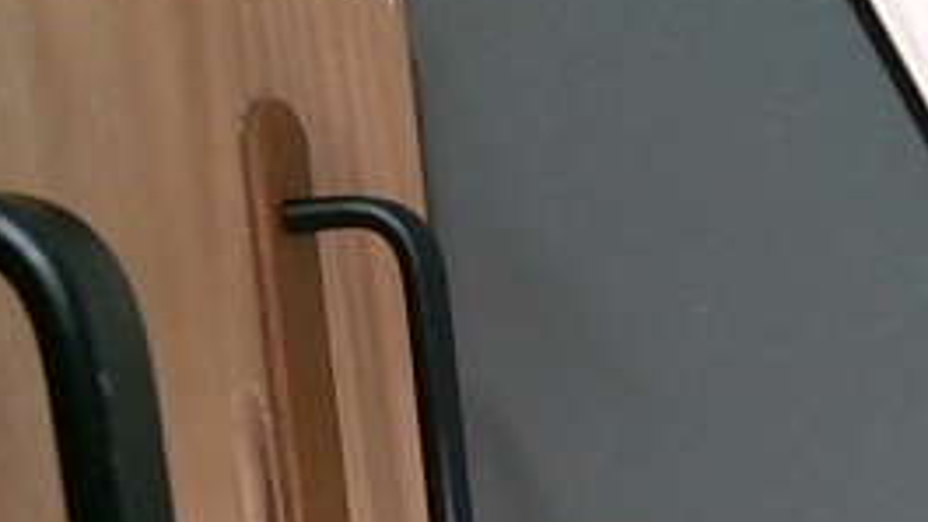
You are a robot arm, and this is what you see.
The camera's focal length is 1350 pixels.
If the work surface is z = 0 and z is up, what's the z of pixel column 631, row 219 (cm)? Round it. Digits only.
0

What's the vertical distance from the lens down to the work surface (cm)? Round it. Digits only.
40

